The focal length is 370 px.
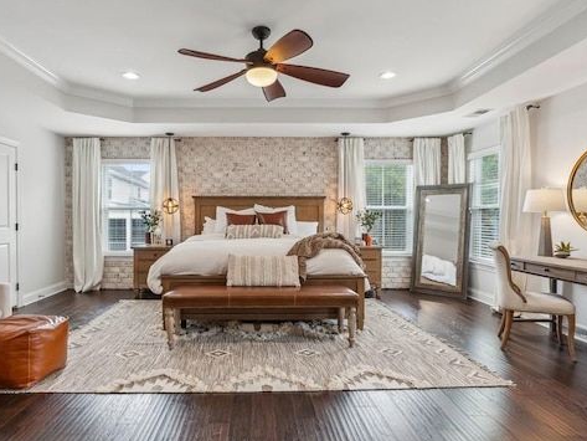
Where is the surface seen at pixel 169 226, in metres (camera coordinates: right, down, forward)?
(-2.10, 0.10, 5.99)

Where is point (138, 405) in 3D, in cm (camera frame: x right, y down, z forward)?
(-101, 120, 230)

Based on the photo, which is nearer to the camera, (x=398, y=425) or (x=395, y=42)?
(x=398, y=425)

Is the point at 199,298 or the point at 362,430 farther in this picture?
the point at 199,298

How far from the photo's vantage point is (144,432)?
6.58ft

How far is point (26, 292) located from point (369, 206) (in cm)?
554

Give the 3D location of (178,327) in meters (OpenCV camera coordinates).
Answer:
(-1.16, 1.07, 3.57)

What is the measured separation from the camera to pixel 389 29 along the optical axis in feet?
11.0

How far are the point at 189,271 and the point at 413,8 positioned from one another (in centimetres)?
324

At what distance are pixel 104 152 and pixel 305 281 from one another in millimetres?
4310

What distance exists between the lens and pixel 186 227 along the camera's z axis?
6152 millimetres

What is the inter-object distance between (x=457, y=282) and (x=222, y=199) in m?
3.90

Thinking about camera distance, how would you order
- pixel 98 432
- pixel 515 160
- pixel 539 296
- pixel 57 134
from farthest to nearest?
pixel 57 134 → pixel 515 160 → pixel 539 296 → pixel 98 432

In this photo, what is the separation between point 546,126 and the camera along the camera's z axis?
14.7ft

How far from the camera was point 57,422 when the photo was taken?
6.76 ft

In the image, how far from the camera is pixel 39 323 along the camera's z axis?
8.55 ft

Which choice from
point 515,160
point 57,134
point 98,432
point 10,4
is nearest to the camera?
point 98,432

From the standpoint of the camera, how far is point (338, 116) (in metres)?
5.45

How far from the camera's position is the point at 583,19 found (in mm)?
3025

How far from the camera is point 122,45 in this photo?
3431mm

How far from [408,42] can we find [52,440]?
163 inches

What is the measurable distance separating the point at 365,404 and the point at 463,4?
3.05 metres

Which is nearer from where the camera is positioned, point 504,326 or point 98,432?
point 98,432
